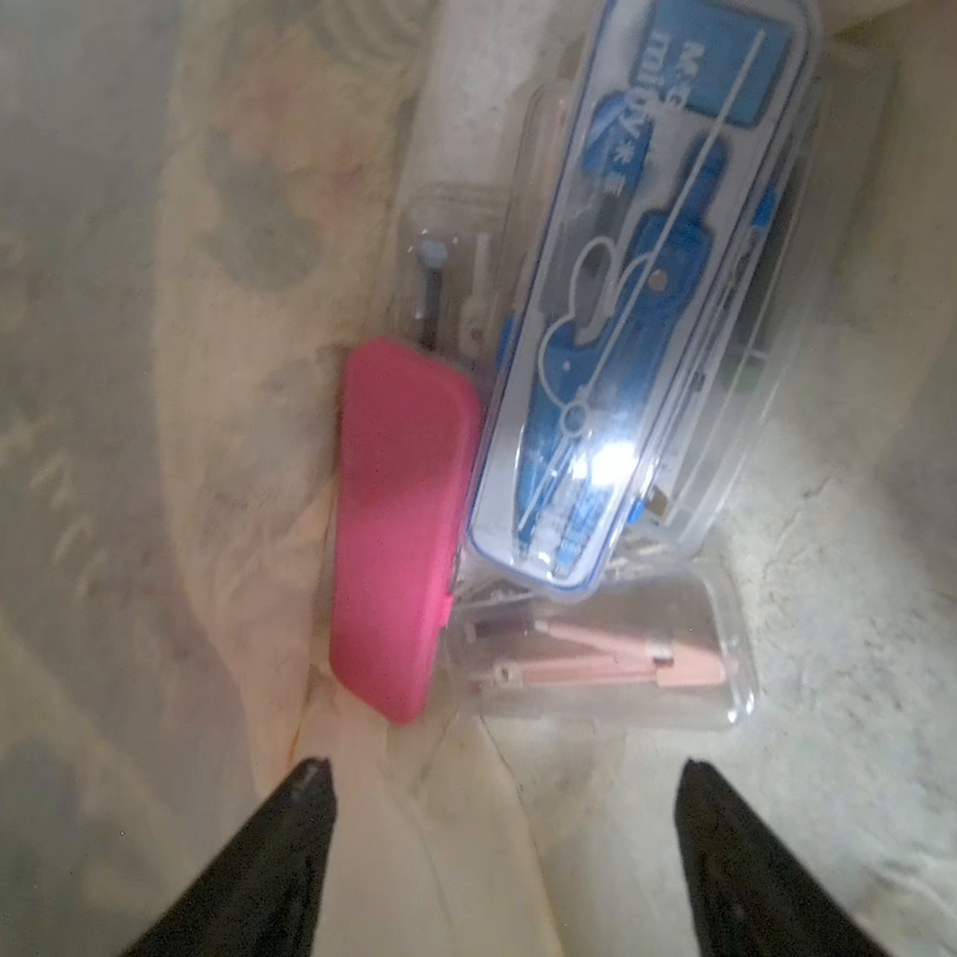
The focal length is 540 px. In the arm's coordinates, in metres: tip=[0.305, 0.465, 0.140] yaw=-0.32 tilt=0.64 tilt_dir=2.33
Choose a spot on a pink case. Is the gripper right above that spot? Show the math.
Pink case: pixel (410, 420)
Spot straight below the gripper: (685, 602)
Offset right in the image ≈ -0.080 m
Offset up in the image ≈ 0.054 m
Image right, in the arm's axes = (cos(yaw), sin(yaw)) = (cos(-0.32), sin(-0.32)) = (0.949, -0.315)
Image up, in the arm's axes = (-sin(yaw), cos(yaw)) = (0.315, 0.949)
Move = offset right × image right + offset up × image up = -0.080 × (0.949, -0.315) + 0.054 × (0.315, 0.949) = (-0.059, 0.076) m
New position = tip + move = (0.305, 0.465) + (-0.059, 0.076) = (0.246, 0.541) m
Length of the move = √((-0.059)² + 0.076²) = 0.096 m
Lined up (within 0.02 m)? 0.096 ≥ 0.02, so no
